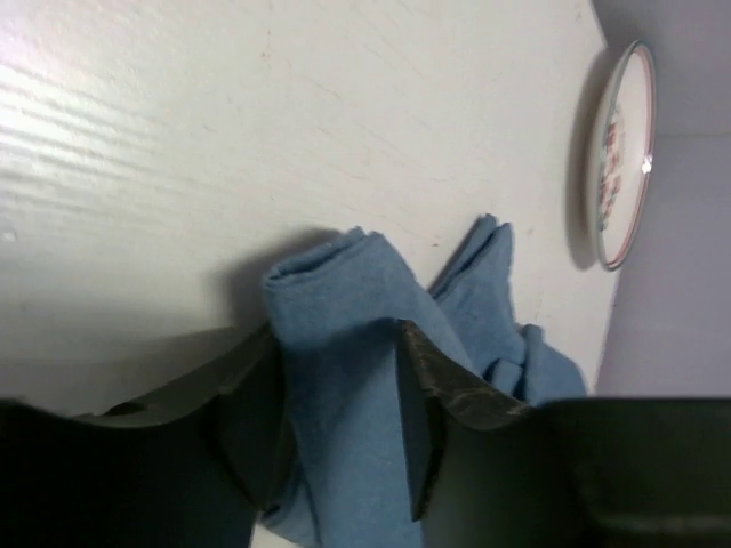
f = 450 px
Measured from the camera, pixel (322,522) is 5.9 inches away.
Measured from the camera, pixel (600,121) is 13.8 inches away.
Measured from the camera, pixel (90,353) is 4.3 inches away.
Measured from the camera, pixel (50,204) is 3.9 inches away.
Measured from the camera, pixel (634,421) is 1.3 inches away.
